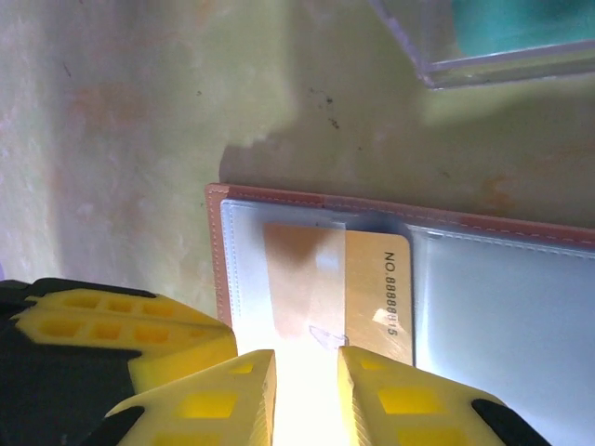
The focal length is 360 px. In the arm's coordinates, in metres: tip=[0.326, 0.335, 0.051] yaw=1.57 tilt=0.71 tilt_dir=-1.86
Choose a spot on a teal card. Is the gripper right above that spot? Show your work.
Teal card: pixel (521, 28)
Spot straight below the gripper: (369, 316)
Offset right in the picture ≈ 0.036 m
Offset up in the picture ≈ 0.077 m
Picture right, in the arm's axes = (cos(yaw), sin(yaw)) = (cos(1.57), sin(1.57)) = (0.001, 1.000)
Picture up, in the arm's axes = (-sin(yaw), cos(yaw)) = (-1.000, 0.001)
Move = offset right × picture right + offset up × picture up = 0.036 × (0.001, 1.000) + 0.077 × (-1.000, 0.001) = (-0.077, 0.036) m
New position = tip + move = (0.326, 0.335) + (-0.077, 0.036) = (0.249, 0.371) m
Length of the move = √((-0.077)² + 0.036²) = 0.085 m
Lined up (within 0.02 m)? 0.085 ≥ 0.02, so no
